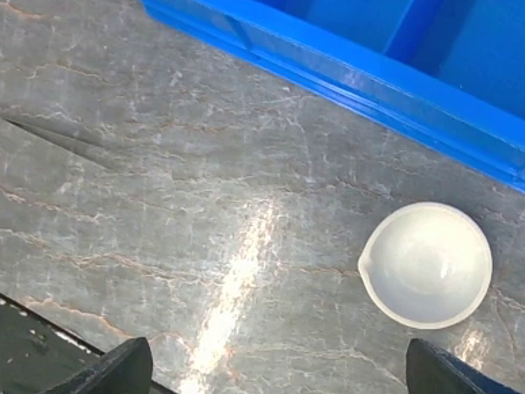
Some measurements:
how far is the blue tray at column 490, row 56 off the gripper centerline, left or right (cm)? 11.5 to the right
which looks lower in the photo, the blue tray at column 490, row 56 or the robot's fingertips the robot's fingertips
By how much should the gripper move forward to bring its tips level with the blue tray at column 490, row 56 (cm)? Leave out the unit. 19.4
